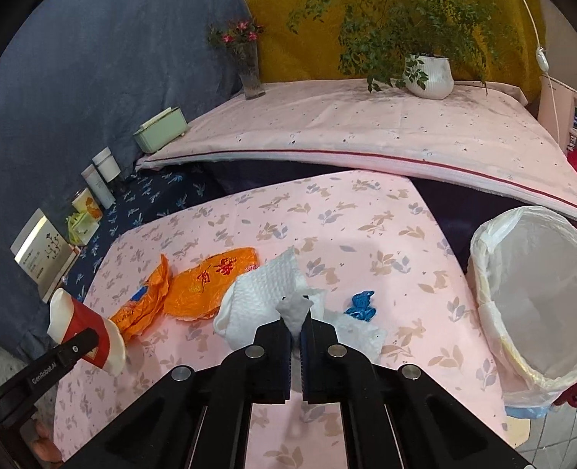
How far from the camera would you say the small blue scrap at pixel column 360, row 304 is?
20.5 cm
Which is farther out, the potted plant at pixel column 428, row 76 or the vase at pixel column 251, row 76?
the vase
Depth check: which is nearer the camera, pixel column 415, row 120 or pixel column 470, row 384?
pixel column 470, row 384
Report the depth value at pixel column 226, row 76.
96.7 cm
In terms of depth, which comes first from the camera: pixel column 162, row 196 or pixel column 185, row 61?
pixel column 162, row 196
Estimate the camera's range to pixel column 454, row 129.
36.4 cm
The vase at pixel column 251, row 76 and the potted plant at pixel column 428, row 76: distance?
75.2 cm
